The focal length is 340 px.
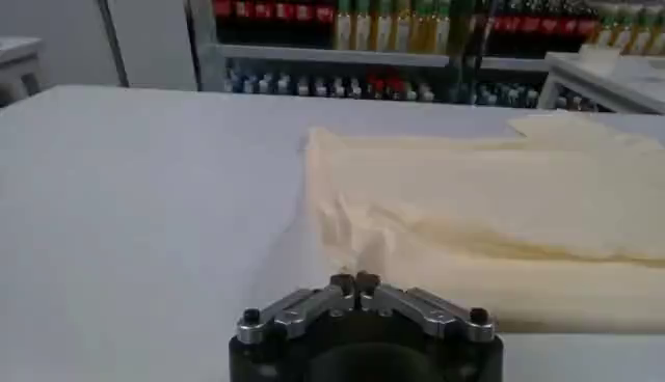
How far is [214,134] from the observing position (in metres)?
0.464

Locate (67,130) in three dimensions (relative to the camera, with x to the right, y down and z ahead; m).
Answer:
(-0.351, -0.086, 0.448)

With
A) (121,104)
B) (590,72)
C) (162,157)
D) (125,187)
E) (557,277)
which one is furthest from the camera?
(590,72)

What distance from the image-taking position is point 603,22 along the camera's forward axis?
1.260m

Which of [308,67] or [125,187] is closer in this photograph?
[125,187]

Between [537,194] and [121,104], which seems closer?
[537,194]

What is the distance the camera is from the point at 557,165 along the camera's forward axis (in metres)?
0.435

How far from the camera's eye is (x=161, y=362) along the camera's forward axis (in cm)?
20.0

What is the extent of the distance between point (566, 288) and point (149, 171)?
1.330 feet

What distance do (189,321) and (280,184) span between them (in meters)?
0.177

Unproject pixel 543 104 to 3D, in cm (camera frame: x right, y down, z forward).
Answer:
(74.1, -32.1, 119.8)

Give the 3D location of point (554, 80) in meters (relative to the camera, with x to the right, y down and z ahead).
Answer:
(0.737, -0.384, 1.134)

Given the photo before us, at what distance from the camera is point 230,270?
10.37 inches

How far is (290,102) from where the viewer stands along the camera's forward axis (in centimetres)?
58.6

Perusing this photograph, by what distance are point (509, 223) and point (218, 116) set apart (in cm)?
41.4

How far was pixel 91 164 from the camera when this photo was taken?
38.1 cm

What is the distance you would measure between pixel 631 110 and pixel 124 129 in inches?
42.74

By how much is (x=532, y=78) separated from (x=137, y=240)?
1.668 m

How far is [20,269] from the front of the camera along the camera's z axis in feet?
0.824

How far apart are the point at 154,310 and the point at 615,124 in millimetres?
734

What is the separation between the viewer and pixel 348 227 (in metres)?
0.295

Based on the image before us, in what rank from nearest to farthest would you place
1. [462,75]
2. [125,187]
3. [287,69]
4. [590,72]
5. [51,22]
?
[125,187] < [590,72] < [462,75] < [287,69] < [51,22]

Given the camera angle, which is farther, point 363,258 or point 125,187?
point 125,187
